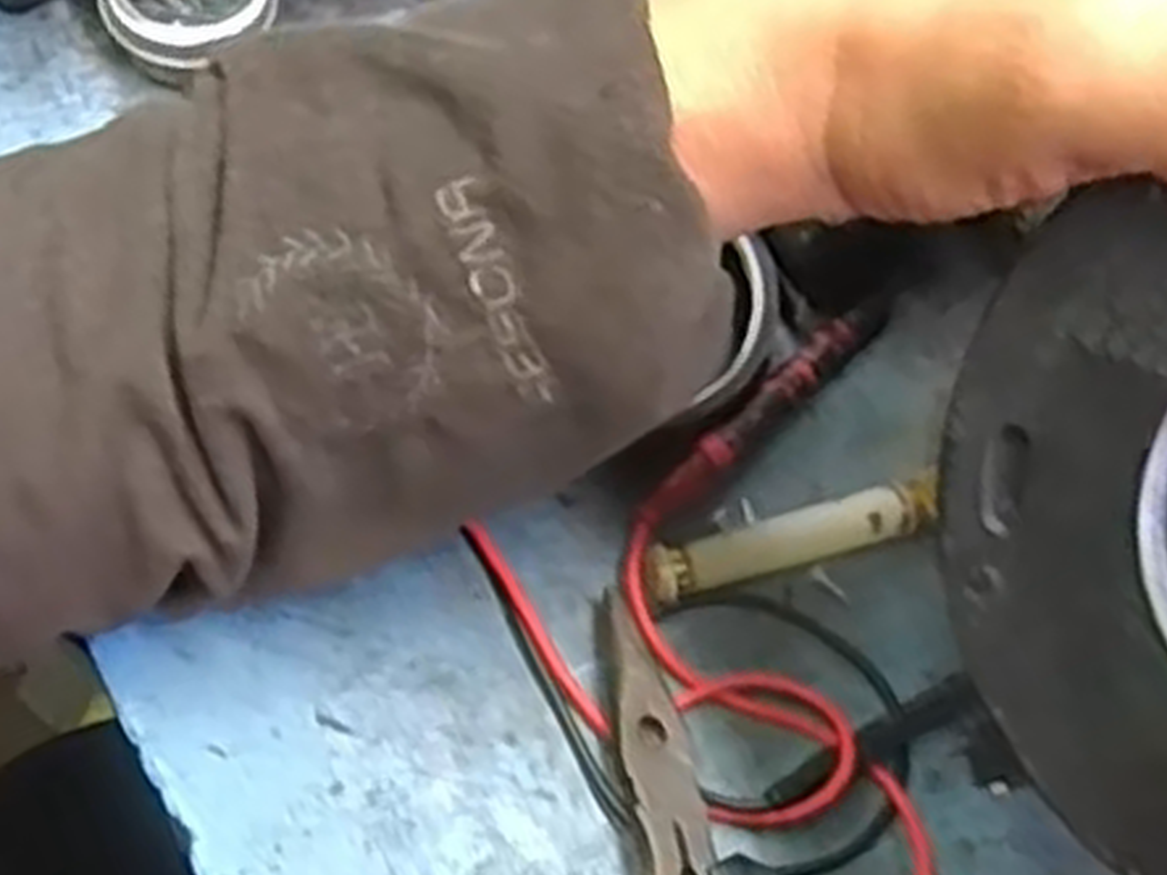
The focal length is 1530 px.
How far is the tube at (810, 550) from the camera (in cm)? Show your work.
Opposite edges: (649, 583), (934, 506)
Real size ≈ 7.4 cm
Size in the image = √((934 − 649)² + (583 − 506)²) = 295 px
Depth = focal length × real size / size in the image = 1530 × 7.4 / 295 = 38.4 cm
